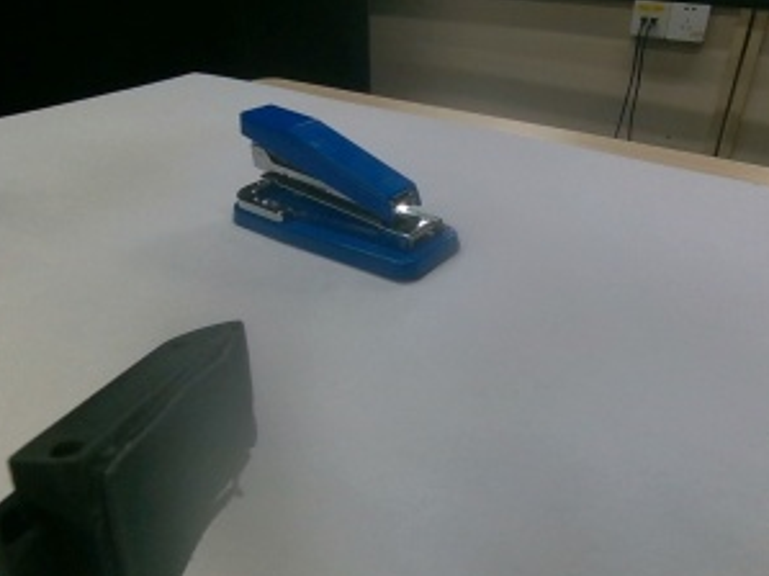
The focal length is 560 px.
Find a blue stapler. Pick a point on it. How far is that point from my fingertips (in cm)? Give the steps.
Where the fingertips would meet: at (511, 335), depth: about 11.2 cm
Blue stapler: at (330, 201), depth: about 29.4 cm
Ahead = object depth - fingertip depth = 29.4 - 11.2 = 18.2 cm
Right of the fingertips: about -8.1 cm
Down from the fingertips: about -6.0 cm
Distance = sqrt(ahead^2 + right^2 + down^2) = sqrt(18.2^2 + (-8.1)^2 + (-6.0)^2) = 20.8 cm
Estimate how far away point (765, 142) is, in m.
1.34
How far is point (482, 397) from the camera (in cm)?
20.7
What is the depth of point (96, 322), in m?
0.24
